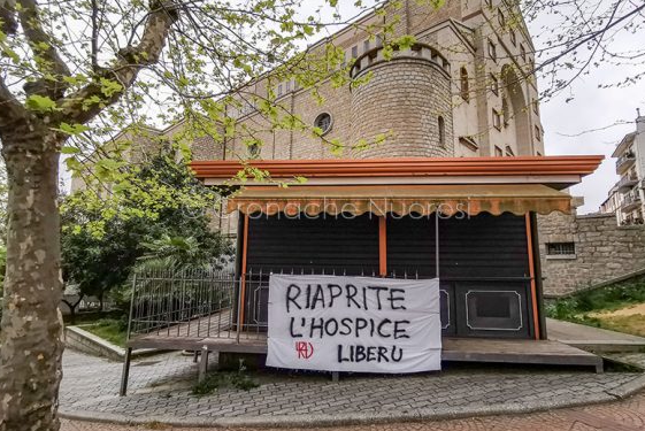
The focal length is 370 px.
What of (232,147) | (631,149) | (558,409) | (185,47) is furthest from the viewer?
(631,149)

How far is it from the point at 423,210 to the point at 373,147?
32.5 feet

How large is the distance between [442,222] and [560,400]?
3.74 metres

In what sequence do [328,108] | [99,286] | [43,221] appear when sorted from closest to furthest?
[43,221] → [99,286] → [328,108]

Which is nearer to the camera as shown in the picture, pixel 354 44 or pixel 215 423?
pixel 215 423

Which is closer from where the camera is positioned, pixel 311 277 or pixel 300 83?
pixel 300 83

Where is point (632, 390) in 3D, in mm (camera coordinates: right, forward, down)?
(4300, 5093, 2416)

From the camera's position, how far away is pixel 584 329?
9213mm

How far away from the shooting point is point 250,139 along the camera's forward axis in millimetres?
5044

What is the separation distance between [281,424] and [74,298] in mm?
19974

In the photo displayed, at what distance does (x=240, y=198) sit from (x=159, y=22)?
2869mm

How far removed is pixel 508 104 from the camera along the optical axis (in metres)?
26.7

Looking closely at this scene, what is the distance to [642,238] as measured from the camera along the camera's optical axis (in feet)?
47.0

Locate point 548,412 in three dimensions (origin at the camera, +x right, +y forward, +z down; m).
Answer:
(2.88, 4.69, 2.49)

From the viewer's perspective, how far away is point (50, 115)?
3.77 metres

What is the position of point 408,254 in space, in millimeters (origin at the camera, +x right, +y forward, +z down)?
(1819, 7740, 818)

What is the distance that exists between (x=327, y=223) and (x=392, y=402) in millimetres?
3797

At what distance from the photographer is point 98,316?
1824 centimetres

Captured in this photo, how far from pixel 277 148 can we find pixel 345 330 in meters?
22.5

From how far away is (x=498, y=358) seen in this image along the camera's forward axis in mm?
5985

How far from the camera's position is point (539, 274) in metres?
7.33

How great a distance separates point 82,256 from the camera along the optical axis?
1570 cm

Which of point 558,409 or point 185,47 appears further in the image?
point 185,47
